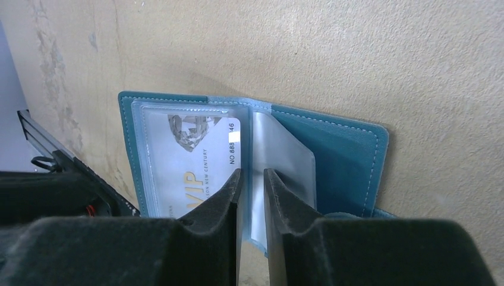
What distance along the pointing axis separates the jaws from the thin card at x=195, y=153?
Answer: roughly 1.0 centimetres
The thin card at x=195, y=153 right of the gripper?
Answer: no
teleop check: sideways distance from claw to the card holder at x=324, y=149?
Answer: right by 3.5 centimetres
